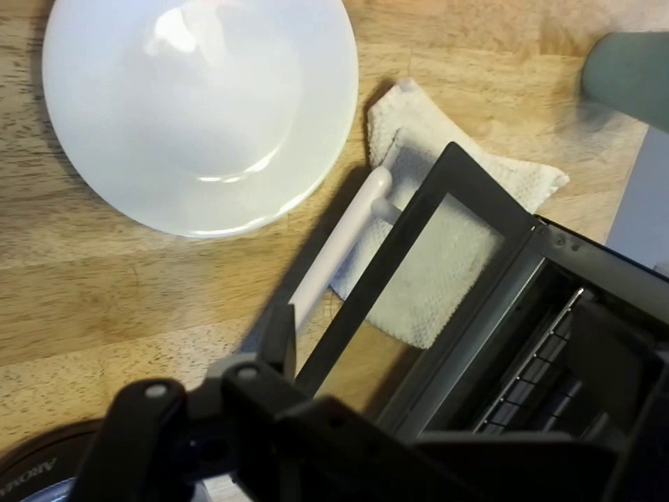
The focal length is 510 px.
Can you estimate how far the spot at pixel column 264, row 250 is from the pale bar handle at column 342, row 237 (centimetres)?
5.5

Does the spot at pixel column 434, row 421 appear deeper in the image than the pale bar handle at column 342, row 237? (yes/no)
yes

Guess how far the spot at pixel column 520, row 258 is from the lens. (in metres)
0.449

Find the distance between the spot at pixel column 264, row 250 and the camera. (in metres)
0.352

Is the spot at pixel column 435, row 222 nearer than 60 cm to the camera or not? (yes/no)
yes

